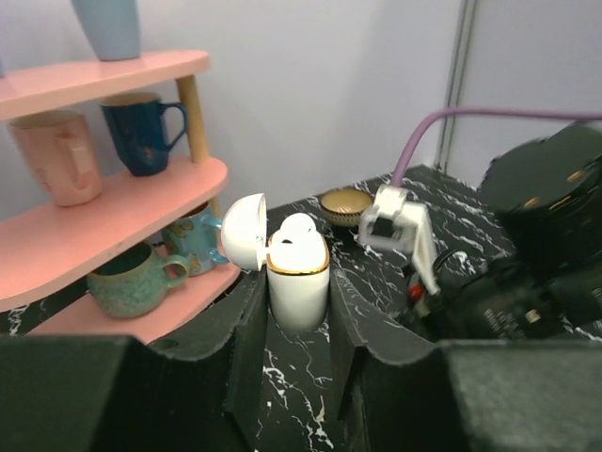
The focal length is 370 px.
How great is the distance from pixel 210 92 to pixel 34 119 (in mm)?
308

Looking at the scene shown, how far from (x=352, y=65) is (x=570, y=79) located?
437 mm

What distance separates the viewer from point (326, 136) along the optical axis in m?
0.847

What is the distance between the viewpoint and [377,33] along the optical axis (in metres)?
0.787

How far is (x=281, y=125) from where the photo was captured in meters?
0.776

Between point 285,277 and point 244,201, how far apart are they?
0.033 meters

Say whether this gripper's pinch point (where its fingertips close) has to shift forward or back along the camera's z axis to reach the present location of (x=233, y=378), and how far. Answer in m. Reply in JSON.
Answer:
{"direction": "back", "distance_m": 0.081}

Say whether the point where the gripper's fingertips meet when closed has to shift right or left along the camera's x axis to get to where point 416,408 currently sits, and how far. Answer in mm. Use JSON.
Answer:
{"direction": "right", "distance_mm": 16}

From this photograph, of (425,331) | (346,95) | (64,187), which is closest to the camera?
(425,331)

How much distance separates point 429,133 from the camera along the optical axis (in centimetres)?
100.9

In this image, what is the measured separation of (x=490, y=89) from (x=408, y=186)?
298 millimetres

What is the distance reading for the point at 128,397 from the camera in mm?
35

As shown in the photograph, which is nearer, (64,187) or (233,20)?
(64,187)

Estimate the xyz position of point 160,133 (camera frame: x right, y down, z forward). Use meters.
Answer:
(-0.212, -0.144, 0.545)

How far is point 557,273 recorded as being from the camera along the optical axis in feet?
0.702

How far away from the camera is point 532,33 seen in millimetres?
762

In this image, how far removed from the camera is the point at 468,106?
94.4 centimetres

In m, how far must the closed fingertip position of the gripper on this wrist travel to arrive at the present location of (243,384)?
0.073

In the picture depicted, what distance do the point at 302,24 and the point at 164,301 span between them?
563 mm

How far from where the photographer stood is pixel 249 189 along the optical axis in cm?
81.1

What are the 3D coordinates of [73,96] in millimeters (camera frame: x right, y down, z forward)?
(-210, -122, 333)

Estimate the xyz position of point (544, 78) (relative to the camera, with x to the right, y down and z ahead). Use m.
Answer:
(0.512, -0.319, 0.767)

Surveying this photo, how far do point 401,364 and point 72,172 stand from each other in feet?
1.672

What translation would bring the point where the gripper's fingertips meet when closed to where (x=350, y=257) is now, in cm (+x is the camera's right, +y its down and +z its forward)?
(9.2, 3.3, 54.2)

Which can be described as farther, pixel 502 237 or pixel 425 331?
pixel 502 237

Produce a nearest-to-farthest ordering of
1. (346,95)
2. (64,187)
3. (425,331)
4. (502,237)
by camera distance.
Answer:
(425,331), (64,187), (502,237), (346,95)

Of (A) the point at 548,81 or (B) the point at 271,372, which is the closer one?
(B) the point at 271,372
